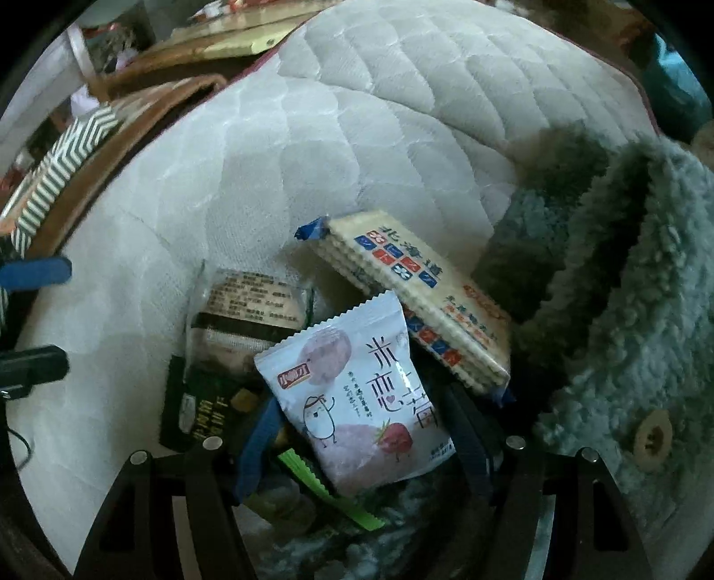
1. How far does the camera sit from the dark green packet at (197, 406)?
Its depth is about 4.6 in.
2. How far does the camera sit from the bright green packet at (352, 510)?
Its depth is about 3.6 in.
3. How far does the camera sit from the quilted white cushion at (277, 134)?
Its depth is about 7.5 in.
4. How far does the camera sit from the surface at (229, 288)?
Its depth is about 4.9 in.
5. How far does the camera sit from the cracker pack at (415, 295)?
Its depth is about 4.5 in.
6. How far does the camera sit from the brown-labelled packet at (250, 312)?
Its depth is about 4.7 in.
